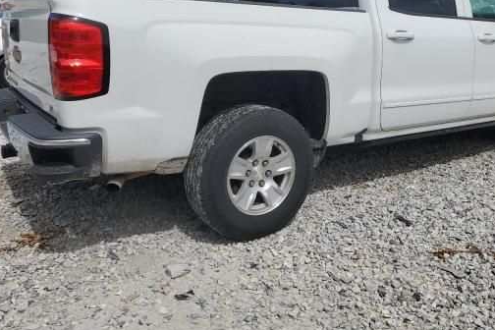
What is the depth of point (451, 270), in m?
2.86
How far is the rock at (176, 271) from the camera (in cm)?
278.5
